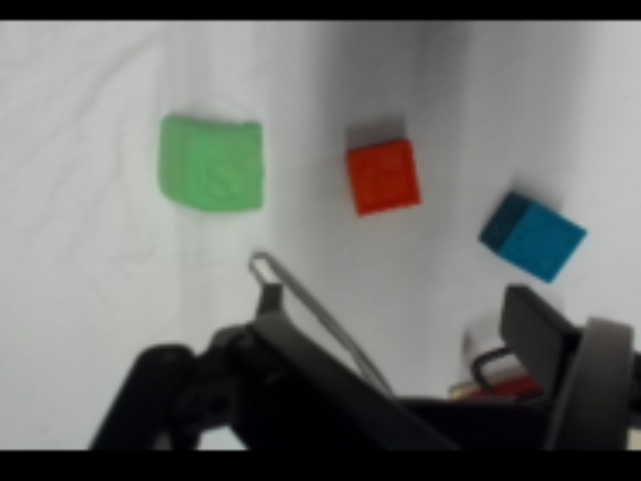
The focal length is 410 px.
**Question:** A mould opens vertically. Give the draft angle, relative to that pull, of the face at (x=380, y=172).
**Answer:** 89°

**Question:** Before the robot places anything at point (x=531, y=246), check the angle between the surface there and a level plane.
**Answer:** 1°

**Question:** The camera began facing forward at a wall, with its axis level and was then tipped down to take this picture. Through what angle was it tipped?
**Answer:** 76°

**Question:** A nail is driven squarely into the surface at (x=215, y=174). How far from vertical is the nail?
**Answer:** 37°

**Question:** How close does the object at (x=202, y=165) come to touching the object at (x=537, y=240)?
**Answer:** 21.7 cm

